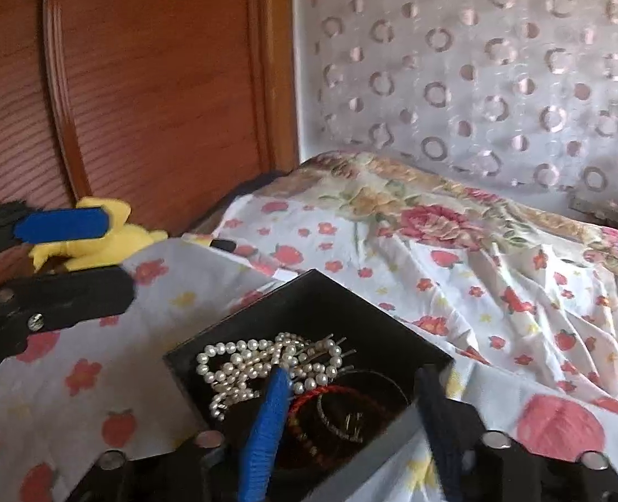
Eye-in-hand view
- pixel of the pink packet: Not found.
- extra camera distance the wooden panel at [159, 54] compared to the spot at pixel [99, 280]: 0.670 meters.
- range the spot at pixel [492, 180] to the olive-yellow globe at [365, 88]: Not in view.
